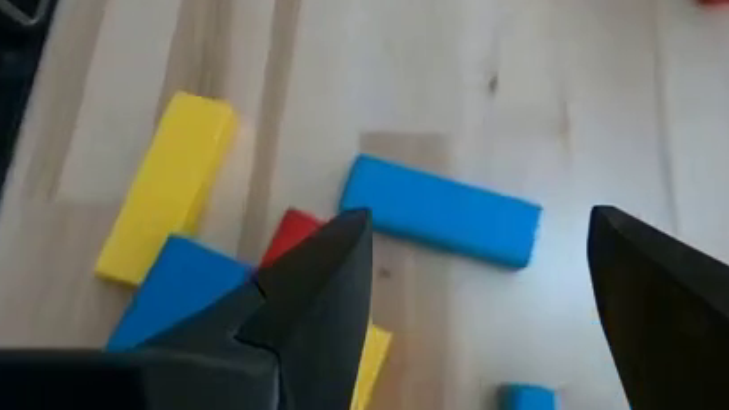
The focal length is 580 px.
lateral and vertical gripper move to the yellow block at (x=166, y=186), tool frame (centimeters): left by 11 / down by 4
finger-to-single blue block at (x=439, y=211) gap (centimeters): 11
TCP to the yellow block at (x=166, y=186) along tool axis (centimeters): 10
